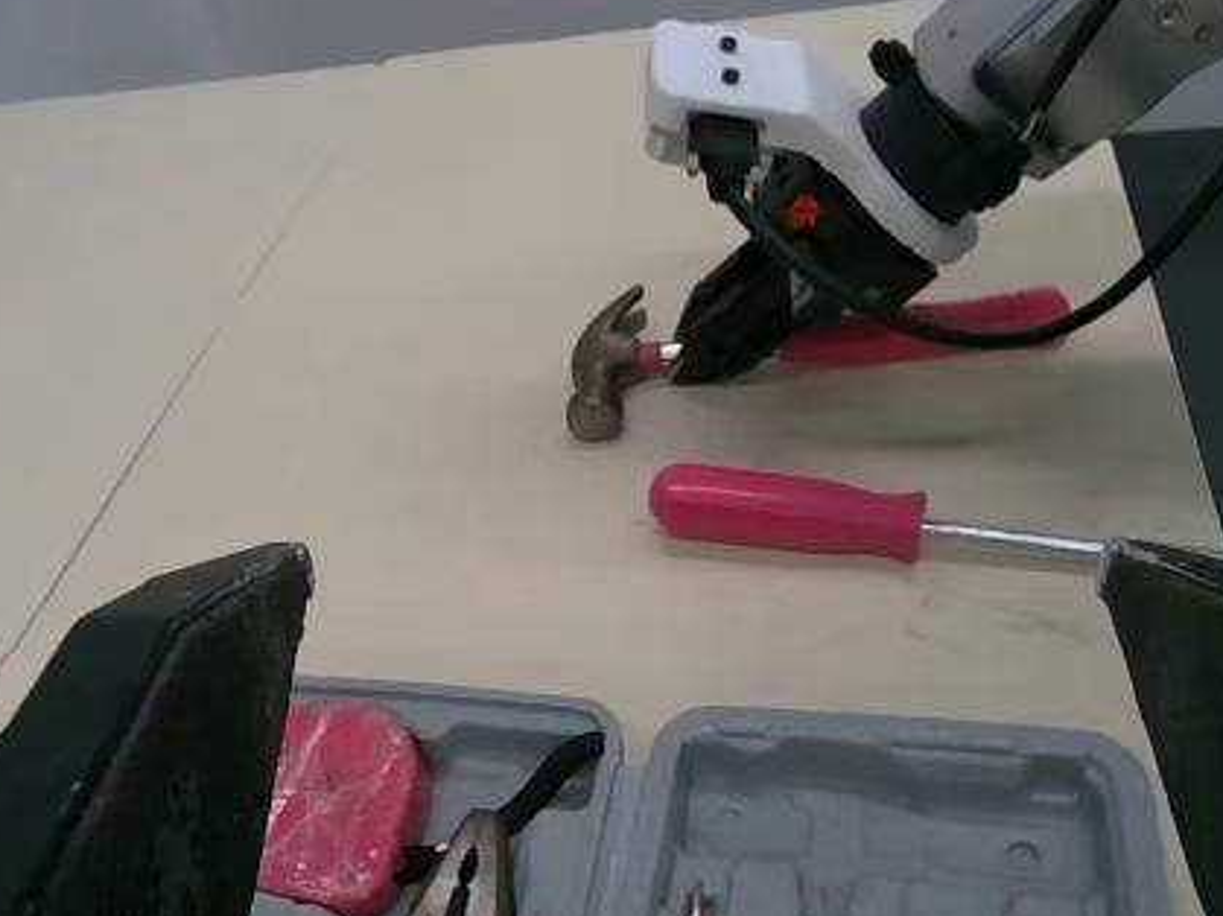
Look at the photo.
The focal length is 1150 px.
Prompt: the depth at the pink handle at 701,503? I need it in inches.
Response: About 14.0 in.

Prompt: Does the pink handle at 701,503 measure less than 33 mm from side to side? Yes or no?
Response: Yes.

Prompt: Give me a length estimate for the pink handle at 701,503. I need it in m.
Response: 0.083 m.

